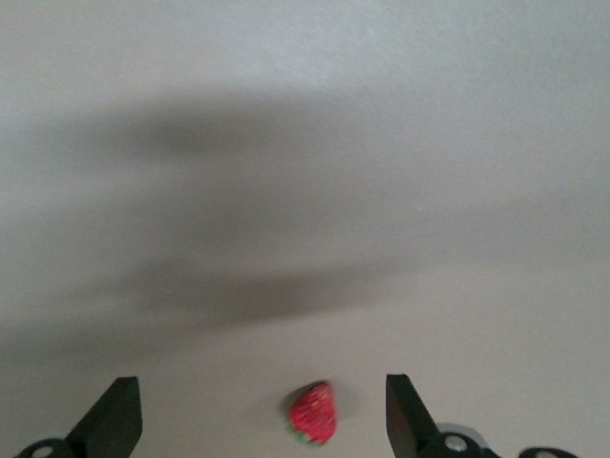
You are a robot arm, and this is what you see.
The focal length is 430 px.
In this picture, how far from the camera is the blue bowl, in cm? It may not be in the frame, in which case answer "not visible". not visible
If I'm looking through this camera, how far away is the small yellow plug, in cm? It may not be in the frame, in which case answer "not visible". not visible
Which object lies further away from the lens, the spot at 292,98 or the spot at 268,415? the spot at 268,415
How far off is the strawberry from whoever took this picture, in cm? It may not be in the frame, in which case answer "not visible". That's 27.4 centimetres.
